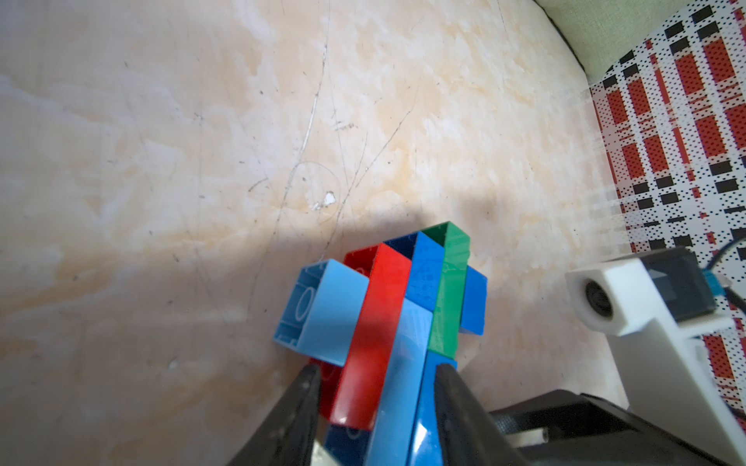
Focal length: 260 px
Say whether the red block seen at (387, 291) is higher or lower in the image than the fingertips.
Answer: The red block seen at (387, 291) is higher in the image.
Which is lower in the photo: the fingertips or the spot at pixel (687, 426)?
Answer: In the photo, the spot at pixel (687, 426) appears lower than the fingertips.
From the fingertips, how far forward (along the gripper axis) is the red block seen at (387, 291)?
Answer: 2.3 cm or so.
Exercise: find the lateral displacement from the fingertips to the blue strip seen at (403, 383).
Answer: For the blue strip seen at (403, 383): 1.1 cm to the right.
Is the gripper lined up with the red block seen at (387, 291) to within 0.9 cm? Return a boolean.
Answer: false
